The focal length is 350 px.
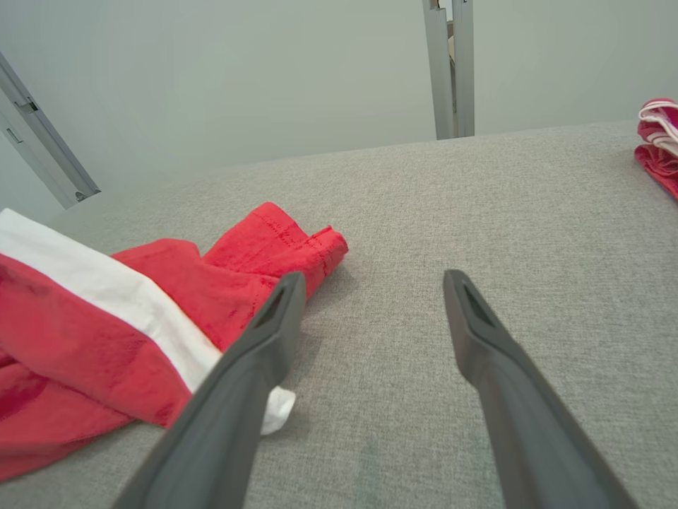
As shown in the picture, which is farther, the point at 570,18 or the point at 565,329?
the point at 570,18

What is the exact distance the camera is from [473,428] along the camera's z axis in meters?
0.150

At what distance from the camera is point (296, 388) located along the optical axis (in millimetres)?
189

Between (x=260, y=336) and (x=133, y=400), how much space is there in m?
0.150

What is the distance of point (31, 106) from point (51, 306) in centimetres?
99.9

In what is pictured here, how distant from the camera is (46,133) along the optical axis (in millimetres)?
911

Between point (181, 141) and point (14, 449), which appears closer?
point (14, 449)

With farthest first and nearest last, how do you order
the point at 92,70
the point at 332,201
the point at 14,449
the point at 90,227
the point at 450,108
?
the point at 92,70 → the point at 450,108 → the point at 90,227 → the point at 332,201 → the point at 14,449

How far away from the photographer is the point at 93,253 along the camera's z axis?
214 mm

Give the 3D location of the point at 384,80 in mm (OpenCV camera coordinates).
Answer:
(87, -329, 654)

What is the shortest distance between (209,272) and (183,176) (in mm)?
358

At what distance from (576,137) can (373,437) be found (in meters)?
0.338

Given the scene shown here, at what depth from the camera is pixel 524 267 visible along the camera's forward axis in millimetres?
207

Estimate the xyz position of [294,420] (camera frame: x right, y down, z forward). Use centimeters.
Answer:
(-2.2, 8.4, 17.7)

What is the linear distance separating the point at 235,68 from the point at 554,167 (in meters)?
0.655

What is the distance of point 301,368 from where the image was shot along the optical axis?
7.76 inches

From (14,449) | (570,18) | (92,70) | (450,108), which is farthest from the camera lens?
(92,70)

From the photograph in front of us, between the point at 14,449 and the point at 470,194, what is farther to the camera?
the point at 470,194

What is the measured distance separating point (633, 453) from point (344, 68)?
2.276 feet

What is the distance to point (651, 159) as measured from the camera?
0.810 ft

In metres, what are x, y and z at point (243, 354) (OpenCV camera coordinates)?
(-0.022, 0.023, 0.080)

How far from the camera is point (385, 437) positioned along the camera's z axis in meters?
0.159

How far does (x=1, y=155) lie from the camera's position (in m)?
0.798
